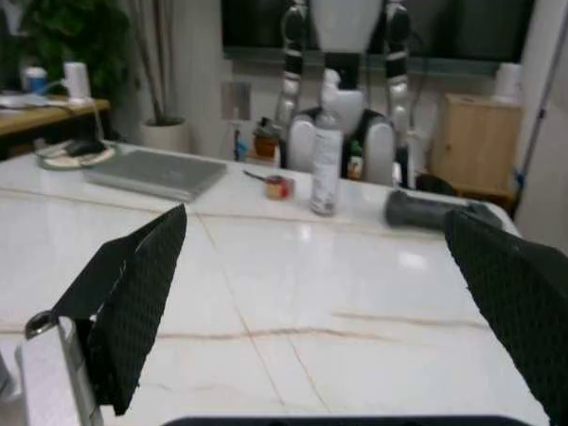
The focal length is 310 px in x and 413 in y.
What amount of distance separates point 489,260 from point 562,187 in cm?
180.7

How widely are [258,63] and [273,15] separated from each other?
0.318 metres

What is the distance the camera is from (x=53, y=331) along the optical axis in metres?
0.064

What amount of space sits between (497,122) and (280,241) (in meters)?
1.809

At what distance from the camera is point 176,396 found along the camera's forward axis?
324 millimetres

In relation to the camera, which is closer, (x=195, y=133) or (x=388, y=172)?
(x=388, y=172)

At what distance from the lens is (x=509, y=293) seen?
9.2 cm

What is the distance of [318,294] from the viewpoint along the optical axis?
459mm

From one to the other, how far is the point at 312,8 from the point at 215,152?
2.165m

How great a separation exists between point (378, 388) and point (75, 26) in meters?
2.851

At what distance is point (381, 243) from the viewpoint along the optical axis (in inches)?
22.77

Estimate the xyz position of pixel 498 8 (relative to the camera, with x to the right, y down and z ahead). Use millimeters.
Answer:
(1257, -900, 1777)

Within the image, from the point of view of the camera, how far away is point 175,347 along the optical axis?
37.3cm

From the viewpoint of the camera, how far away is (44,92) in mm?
1759

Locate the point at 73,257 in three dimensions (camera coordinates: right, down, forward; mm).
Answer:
(-356, 57, 512)

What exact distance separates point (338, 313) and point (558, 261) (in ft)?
1.170

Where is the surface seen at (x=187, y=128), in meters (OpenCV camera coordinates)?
(-0.837, -0.553, 2.660)

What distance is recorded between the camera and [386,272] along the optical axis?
507 millimetres

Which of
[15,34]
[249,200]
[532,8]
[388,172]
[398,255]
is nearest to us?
[398,255]

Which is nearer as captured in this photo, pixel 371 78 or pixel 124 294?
pixel 124 294

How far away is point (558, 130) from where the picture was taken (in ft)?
4.905

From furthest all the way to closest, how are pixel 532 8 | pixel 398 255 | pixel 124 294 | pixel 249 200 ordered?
pixel 532 8, pixel 249 200, pixel 398 255, pixel 124 294
